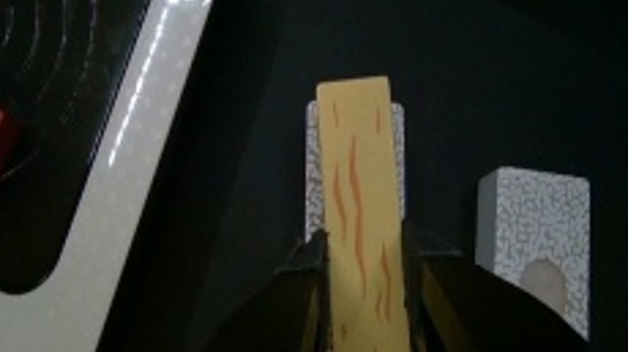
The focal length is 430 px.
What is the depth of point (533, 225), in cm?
15.5
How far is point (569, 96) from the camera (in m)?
0.175
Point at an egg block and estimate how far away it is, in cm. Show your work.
Location: (364, 219)
Edges: (325, 233), (399, 229)
Size in the image = √((399 - 325)² + (233 - 229)²) = 74 px
Real size ≈ 2.3 cm
Distance from the camera = focal length · real size / size in the image = 430 · 2.3 / 74 = 13.4 cm
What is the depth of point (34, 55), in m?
0.145
